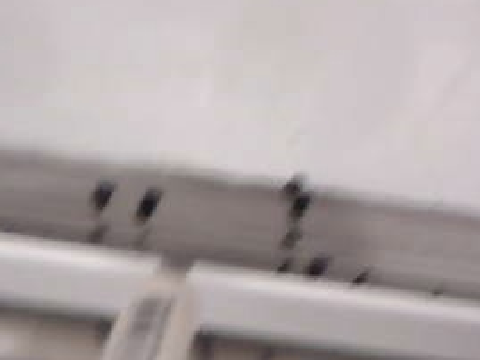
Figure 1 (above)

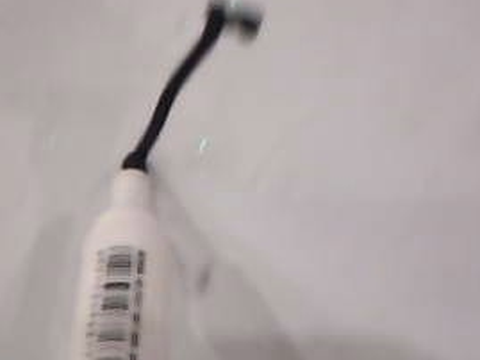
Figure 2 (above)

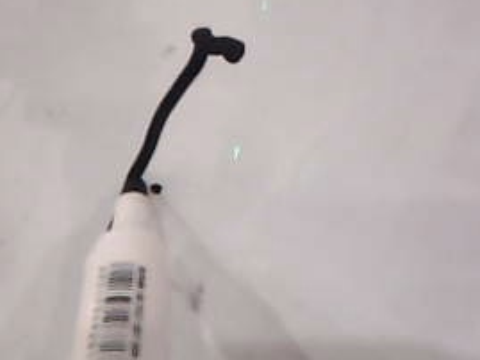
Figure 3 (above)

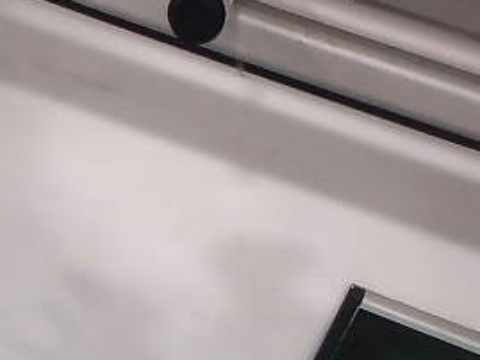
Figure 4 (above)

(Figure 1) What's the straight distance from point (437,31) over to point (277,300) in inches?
2.2 in.
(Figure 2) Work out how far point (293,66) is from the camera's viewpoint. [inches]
5.7 in.
